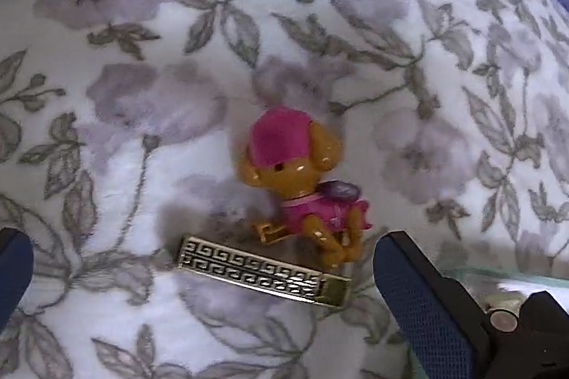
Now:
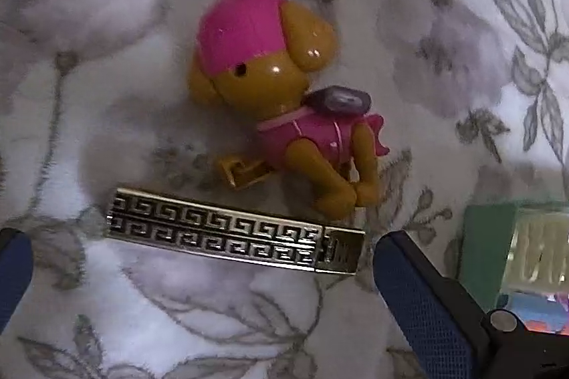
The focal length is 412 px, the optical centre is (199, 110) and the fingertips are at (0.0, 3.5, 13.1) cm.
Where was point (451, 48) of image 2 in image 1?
[429, 152]
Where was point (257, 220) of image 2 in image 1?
[278, 265]
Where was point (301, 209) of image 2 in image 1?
[307, 261]
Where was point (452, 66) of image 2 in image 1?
[428, 166]
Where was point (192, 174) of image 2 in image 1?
[234, 231]
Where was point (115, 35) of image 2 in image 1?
[188, 127]
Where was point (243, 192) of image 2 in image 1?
[270, 247]
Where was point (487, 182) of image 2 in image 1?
[447, 254]
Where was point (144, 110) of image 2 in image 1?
[206, 184]
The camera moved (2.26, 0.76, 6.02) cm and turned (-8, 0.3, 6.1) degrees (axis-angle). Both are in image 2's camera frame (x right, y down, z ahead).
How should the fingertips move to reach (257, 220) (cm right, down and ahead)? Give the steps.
Match in image 1: (278, 265)
Lens distortion: too large to triangulate
Depth by eye ≈ 11.6 cm
Right of the camera = (x - centre x) · depth / focal length = (257 - 199) · 11.6 / 412 = 1.6 cm
Down from the camera = (y - centre y) · depth / focal length = (220 - 110) · 11.6 / 412 = 3.1 cm
From the fingertips = (right, down, depth) - fingertips = (1.6, 3.1, 11.6) - (0.0, 3.5, 13.1) = (1.6, -0.4, -1.5) cm
Is that point where the fingertips would close? yes
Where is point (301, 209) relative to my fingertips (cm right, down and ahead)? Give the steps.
Match in image 1: (307, 261)
Lens distortion: too large to triangulate
Depth by eye ≈ 13.8 cm
Right of the camera ≈ 3.6 cm
Down from the camera ≈ 3.5 cm
From the fingertips = (right, down, depth) - fingertips = (3.6, 3.5, 13.8) - (0.0, 3.5, 13.1) = (3.6, 0.0, 0.7) cm
Is that point where the fingertips would close? maybe
